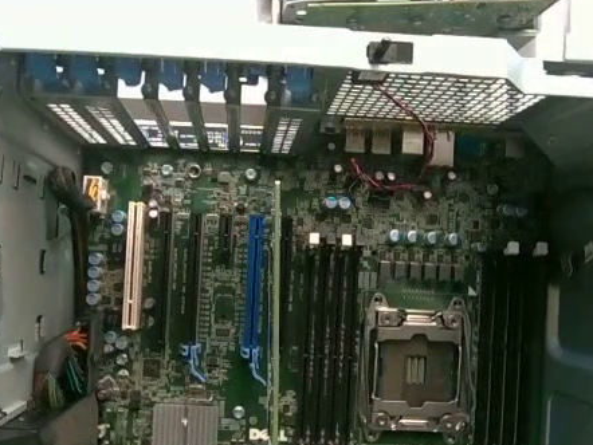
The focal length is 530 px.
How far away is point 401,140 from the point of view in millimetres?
372

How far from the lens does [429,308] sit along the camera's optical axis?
1.231 ft

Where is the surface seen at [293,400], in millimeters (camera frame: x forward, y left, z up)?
(359, 2, -123)

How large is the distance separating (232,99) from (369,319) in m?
0.184

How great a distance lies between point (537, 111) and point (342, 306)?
0.167 meters

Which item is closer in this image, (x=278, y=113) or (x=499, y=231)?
(x=278, y=113)

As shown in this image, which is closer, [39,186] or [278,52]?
[278,52]

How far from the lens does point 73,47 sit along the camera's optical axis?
0.217 metres

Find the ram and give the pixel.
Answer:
[275,327]

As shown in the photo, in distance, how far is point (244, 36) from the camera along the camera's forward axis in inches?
8.89

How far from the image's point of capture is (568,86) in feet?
0.842

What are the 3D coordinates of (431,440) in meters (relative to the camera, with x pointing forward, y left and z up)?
(0.366, -0.094, -0.152)

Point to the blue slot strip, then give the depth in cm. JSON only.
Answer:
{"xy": [251, 283], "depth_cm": 35.7}

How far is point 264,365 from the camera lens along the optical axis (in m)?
0.360

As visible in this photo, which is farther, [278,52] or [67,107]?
[67,107]

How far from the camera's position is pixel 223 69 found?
0.836ft

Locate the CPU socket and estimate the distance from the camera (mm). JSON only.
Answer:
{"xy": [409, 367], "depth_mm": 368}

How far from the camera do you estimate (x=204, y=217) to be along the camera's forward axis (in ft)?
1.198

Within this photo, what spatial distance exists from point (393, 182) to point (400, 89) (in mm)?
97

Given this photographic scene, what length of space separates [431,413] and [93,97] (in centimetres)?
29.4
